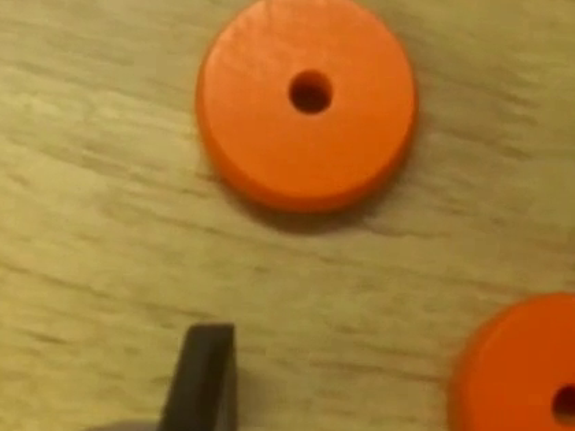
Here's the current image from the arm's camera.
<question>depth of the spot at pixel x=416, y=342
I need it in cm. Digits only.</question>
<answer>17</answer>
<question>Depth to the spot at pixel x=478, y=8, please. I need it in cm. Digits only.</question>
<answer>18</answer>
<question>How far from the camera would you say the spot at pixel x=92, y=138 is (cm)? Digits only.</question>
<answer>17</answer>
